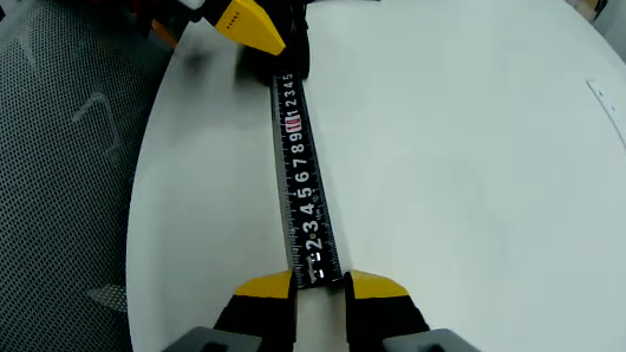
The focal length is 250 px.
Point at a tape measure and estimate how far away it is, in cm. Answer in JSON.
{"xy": [310, 240], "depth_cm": 12.2}
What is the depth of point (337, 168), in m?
0.16
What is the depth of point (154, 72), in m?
0.24
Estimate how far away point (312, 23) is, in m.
0.26
